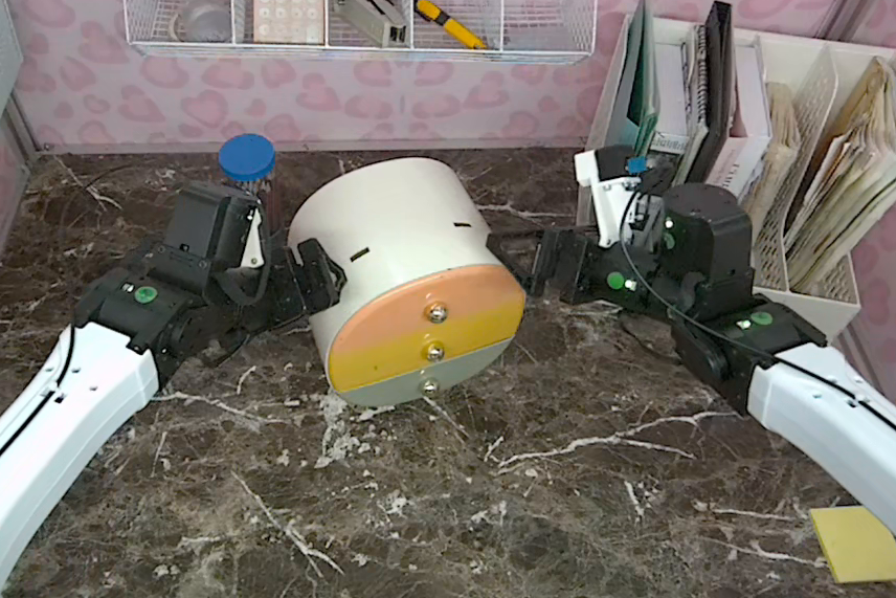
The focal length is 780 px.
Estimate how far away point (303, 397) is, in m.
0.966
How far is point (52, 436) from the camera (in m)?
0.470
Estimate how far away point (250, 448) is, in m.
0.923
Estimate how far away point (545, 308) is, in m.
1.044
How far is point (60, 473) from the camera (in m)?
0.477
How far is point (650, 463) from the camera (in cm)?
90.8
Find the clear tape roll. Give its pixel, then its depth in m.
(211, 23), 0.998 m
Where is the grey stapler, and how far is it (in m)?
(366, 10), 1.022 m
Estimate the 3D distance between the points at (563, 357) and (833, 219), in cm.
36.1
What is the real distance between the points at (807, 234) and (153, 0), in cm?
88.8
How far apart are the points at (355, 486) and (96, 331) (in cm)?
46.2
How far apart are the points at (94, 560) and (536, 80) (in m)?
0.865
